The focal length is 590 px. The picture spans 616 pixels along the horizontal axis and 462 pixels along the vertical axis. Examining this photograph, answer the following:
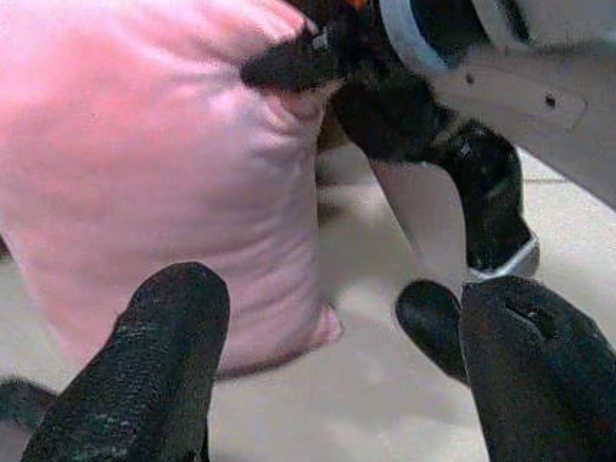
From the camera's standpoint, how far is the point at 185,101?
343 millimetres

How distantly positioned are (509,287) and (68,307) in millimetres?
444

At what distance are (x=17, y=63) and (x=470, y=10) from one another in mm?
248

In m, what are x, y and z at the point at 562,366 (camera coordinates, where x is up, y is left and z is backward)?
(-0.017, -0.031, -0.071)

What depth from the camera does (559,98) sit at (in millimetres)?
283

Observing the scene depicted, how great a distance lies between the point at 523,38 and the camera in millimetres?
242

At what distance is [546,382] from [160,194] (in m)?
0.337

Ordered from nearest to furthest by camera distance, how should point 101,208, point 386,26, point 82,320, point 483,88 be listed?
point 386,26
point 483,88
point 101,208
point 82,320

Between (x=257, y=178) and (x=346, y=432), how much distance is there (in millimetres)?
324

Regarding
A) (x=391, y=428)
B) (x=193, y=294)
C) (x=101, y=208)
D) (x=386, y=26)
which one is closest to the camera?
(x=193, y=294)

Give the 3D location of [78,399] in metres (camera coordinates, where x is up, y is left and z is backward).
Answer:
(-0.019, 0.026, -0.064)

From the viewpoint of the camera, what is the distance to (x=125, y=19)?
1.052ft

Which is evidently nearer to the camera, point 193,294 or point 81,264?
point 193,294

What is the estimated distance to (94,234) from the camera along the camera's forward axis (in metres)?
0.405

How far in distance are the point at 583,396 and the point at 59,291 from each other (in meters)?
0.447

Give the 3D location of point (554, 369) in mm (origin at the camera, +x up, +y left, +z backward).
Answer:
(-17, -30, -71)

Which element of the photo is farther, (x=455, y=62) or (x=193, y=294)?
(x=455, y=62)

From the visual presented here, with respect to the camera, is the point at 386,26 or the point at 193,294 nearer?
the point at 193,294

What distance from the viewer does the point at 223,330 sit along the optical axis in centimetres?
9.2

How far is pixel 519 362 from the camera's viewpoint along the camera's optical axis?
7.7 cm

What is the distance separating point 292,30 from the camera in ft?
1.105

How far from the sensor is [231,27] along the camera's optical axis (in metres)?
0.328

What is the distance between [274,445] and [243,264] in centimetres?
22.8
